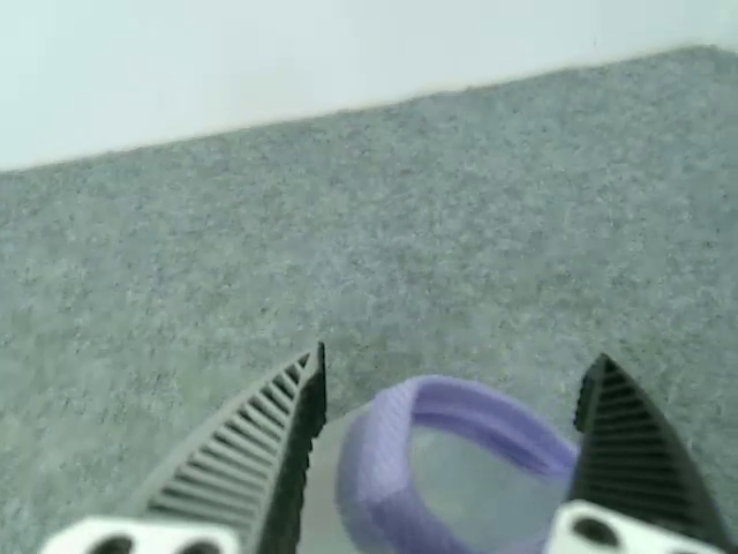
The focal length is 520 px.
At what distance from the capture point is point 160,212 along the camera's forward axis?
15.62 inches

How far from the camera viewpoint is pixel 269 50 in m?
0.422

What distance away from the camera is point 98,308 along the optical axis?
0.346 m

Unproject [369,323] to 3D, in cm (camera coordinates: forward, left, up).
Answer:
(35.4, -0.2, -3.1)

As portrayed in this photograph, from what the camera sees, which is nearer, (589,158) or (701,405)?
(701,405)

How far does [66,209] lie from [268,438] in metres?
0.372

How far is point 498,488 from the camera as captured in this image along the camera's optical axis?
0.297 metres

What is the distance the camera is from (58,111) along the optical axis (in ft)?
1.276

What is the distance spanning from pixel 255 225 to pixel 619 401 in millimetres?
330

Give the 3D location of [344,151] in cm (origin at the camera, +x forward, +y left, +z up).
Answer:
(45.2, 2.0, 10.9)

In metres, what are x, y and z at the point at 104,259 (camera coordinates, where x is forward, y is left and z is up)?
(0.369, 0.185, 0.013)

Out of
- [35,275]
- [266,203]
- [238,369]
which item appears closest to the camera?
[238,369]

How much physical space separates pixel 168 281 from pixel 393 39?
28.4 cm

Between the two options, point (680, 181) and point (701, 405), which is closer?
point (701, 405)

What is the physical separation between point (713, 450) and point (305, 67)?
0.410 m

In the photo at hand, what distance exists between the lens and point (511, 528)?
0.283 metres

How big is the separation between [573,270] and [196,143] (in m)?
0.324

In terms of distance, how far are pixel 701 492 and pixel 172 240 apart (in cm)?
36.5

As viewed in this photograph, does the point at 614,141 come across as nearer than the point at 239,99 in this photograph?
No

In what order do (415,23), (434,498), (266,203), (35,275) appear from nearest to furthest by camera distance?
(434,498) < (35,275) < (266,203) < (415,23)

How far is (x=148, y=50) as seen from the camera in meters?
0.384

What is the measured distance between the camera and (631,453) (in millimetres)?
90

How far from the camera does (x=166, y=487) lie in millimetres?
82
